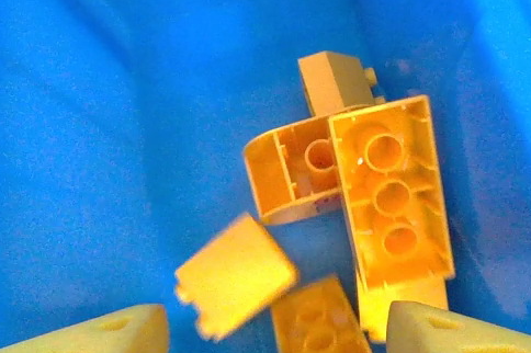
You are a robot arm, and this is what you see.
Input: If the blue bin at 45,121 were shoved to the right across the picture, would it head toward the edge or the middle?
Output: the middle
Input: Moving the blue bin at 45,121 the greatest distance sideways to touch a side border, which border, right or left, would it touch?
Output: right
